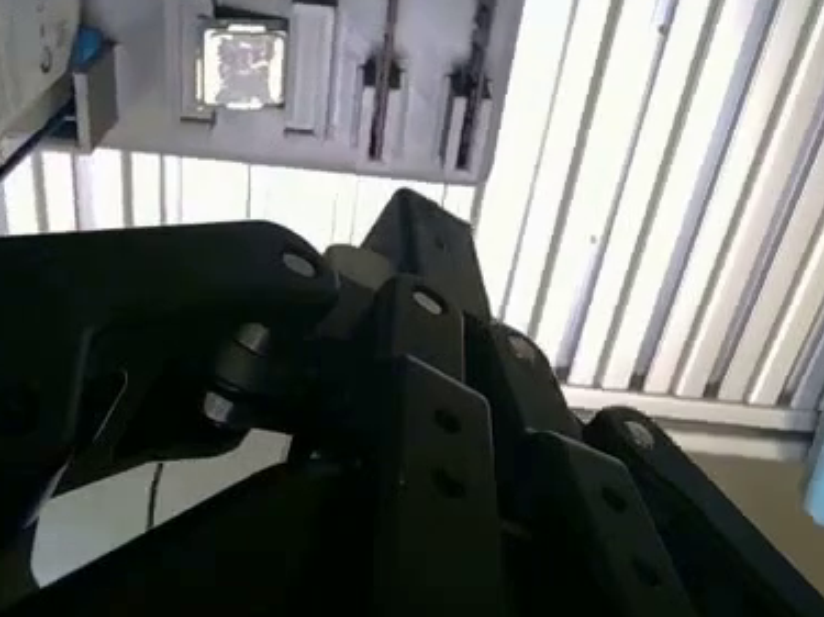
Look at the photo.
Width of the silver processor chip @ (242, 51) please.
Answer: About 3.2 cm
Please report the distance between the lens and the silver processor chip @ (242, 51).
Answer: About 33.9 cm
